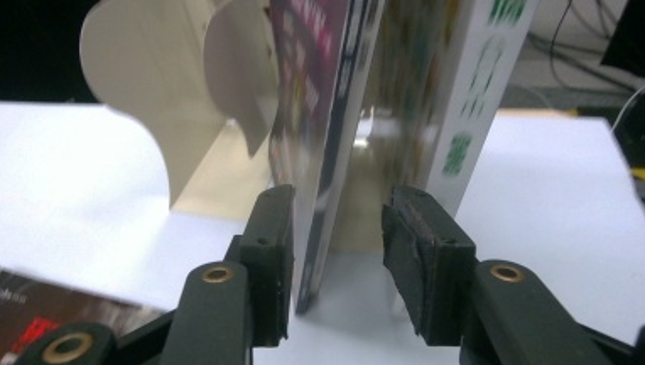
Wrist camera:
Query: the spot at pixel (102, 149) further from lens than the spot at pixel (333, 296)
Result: Yes.
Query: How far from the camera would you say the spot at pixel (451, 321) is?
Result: Approx. 7.8 cm.
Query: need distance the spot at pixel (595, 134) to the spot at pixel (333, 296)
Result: Approx. 29.7 cm.
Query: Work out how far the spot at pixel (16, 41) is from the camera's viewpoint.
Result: Approx. 128.5 cm.
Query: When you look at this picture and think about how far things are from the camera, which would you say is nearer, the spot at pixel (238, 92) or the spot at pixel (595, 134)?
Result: The spot at pixel (238, 92).
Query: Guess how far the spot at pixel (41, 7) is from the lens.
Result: Approx. 123.6 cm.
